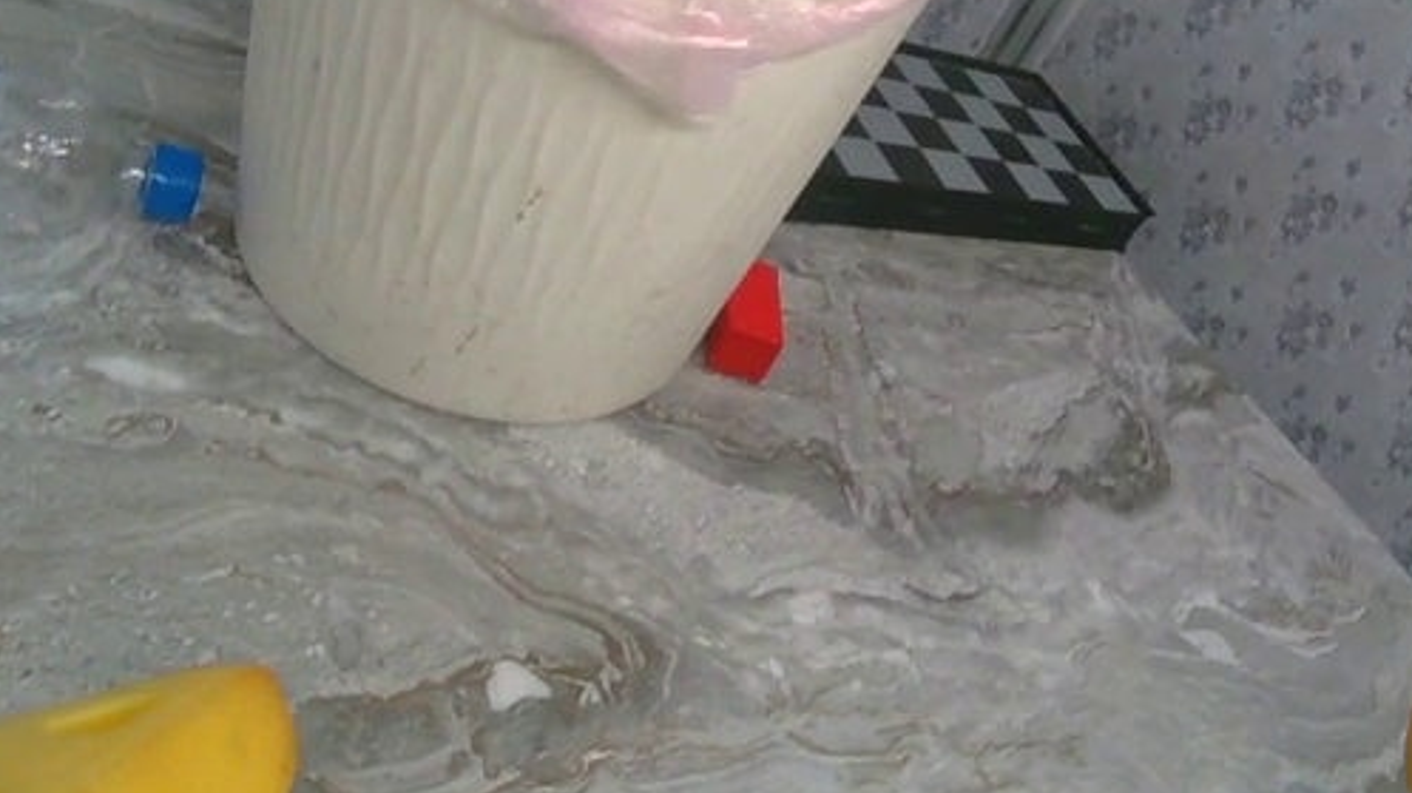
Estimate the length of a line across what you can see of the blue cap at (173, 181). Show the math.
True span: about 3.0 cm
Edges: (163, 223), (182, 148)
Span in the image = sqrt((182 - 163)^2 + (223 - 148)^2) = 77 px
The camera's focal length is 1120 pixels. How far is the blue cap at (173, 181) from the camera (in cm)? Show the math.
Depth = focal length * true span / span in the image = 1120 * 3.0 / 77 = 43.6 cm
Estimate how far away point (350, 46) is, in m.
0.359
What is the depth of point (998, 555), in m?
0.548
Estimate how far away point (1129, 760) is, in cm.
49.0
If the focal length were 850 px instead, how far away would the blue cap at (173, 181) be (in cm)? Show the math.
Depth = focal length * true span / span in the image = 850 * 3.0 / 77 = 33.1 cm
